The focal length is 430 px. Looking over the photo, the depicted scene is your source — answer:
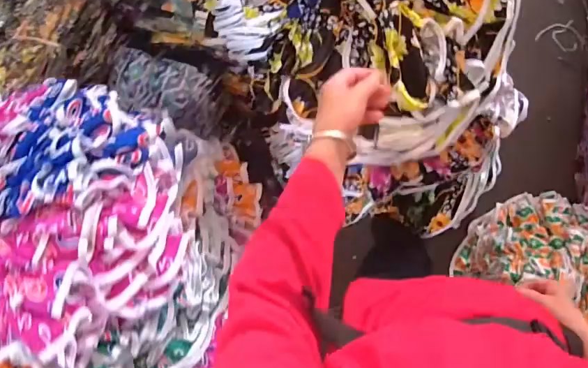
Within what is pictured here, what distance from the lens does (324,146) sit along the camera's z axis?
438mm

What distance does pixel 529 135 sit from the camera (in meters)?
1.193

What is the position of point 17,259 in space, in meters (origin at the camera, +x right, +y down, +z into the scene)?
(-0.365, 0.089, 0.471)

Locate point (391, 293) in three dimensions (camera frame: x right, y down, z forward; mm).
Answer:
(111, 125, 472)

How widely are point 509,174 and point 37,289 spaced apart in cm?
123.7

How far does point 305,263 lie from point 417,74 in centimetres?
37.4

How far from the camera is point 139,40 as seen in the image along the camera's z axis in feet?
3.166

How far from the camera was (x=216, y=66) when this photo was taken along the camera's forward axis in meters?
0.983

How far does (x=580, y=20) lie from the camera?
3.842 ft

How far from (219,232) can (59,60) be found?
0.517 metres

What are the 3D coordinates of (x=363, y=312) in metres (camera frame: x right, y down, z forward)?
(0.075, 0.140, 0.450)

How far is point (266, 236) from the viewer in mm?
394

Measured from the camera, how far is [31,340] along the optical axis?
43.5 centimetres

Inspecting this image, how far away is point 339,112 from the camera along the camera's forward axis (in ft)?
1.517

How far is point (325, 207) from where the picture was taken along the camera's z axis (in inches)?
16.39
